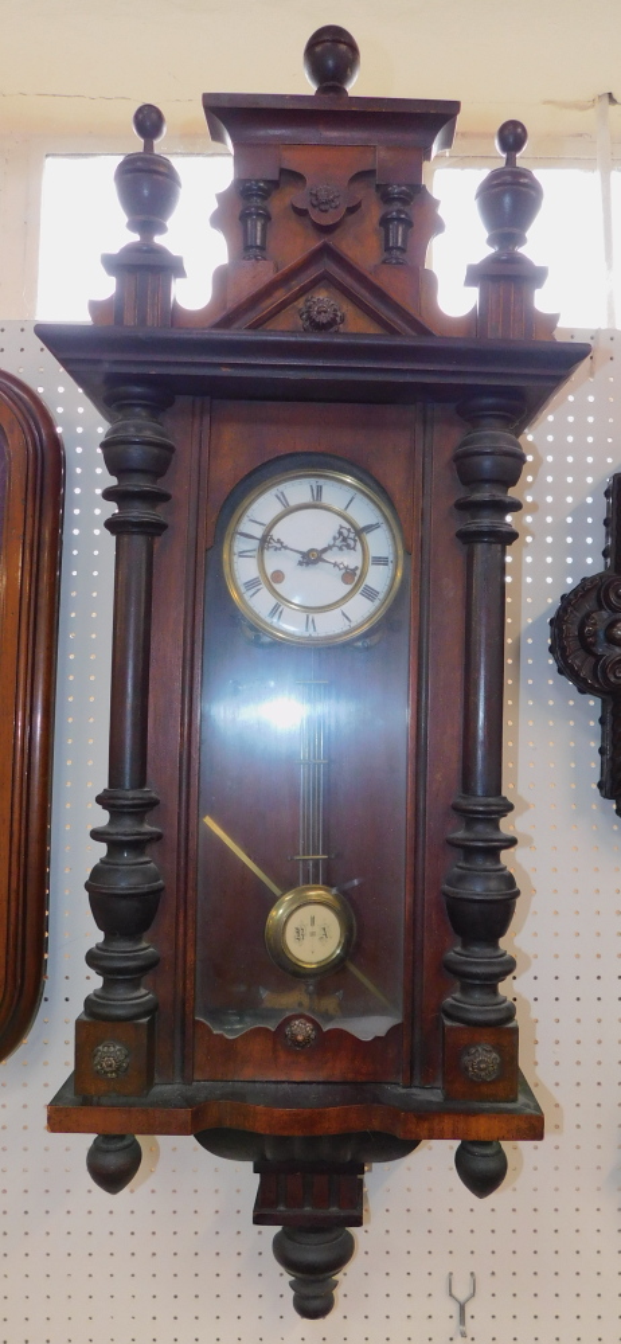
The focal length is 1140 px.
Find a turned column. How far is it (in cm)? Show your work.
Pixel: (480, 792)
Edges: (480, 1195), (491, 394)
Apparent span = √((491 - 480)² + (1195 - 394)²) = 801 px
True span ≈ 68.3 cm
Distance = focal length × true span / apparent span = 1140 × 68.3 / 801 = 97.2 cm
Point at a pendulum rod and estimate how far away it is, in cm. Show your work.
Pixel: (313, 782)
Edges: (311, 882), (313, 653)
Apparent span = √((313 - 311)² + (882 - 653)²) = 229 px
True span ≈ 20.6 cm
Distance = focal length × true span / apparent span = 1140 × 20.6 / 229 = 102.6 cm
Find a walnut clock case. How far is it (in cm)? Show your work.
Pixel: (312, 667)
Edges: (303, 1307), (331, 27)
Apparent span = √((331 - 303)² + (1307 - 27)²) = 1280 px
True span ≈ 111.9 cm
Distance = focal length × true span / apparent span = 1140 × 111.9 / 1280 = 99.7 cm
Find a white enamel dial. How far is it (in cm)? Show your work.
Pixel: (313, 557)
Edges: (225, 549), (401, 563)
Apparent span = √((401 - 225)² + (563 - 549)²) = 177 px
True span ≈ 15.7 cm
Distance = focal length × true span / apparent span = 1140 × 15.7 / 177 = 101.1 cm
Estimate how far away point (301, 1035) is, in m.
0.982
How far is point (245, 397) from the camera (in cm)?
100.9
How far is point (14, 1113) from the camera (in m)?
1.177
